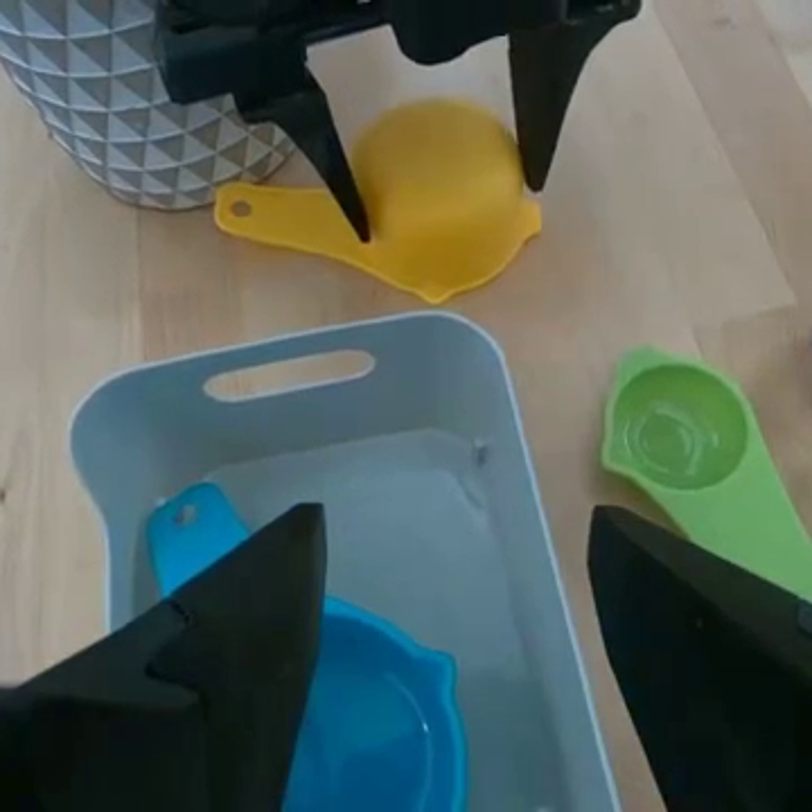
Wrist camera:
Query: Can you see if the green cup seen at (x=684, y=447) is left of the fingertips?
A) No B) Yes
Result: A
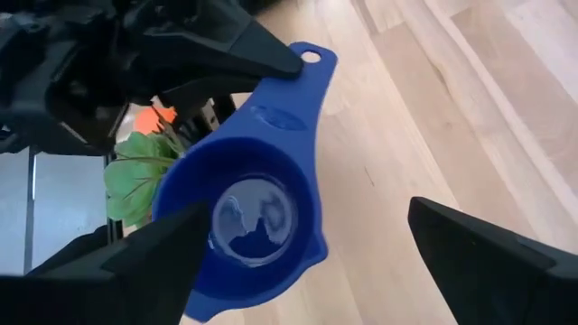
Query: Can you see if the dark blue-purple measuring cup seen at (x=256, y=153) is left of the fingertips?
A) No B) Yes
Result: B
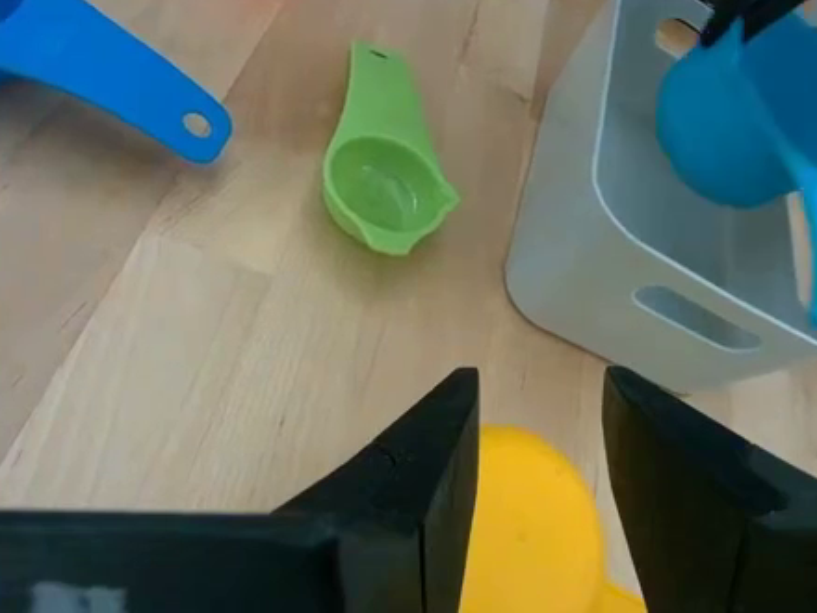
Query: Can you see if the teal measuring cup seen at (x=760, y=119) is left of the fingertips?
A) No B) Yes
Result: A
